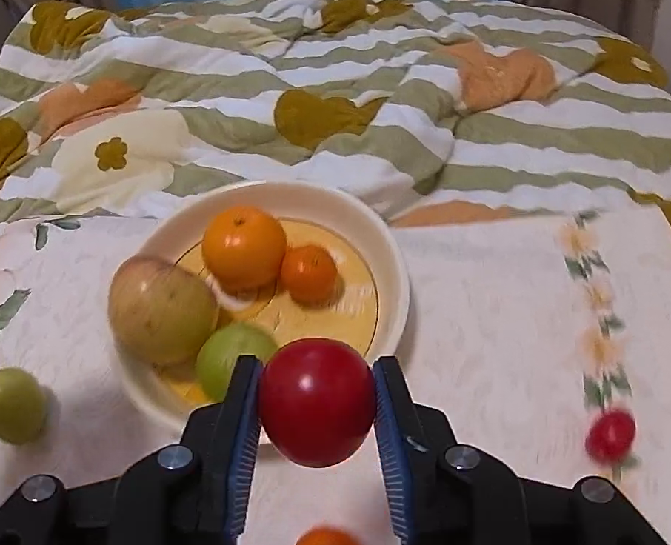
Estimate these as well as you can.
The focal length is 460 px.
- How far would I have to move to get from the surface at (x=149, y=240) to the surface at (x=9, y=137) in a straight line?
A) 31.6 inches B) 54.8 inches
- A) 31.6 inches
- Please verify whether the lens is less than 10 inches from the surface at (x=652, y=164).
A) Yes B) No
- B) No
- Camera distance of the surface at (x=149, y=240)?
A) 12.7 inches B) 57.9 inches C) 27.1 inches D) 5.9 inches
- A) 12.7 inches
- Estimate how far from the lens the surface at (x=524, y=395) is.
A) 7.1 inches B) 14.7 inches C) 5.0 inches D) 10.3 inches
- D) 10.3 inches
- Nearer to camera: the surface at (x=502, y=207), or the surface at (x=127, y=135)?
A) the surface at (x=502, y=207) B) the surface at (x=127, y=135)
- A) the surface at (x=502, y=207)
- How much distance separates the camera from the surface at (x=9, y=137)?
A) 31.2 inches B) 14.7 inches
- A) 31.2 inches
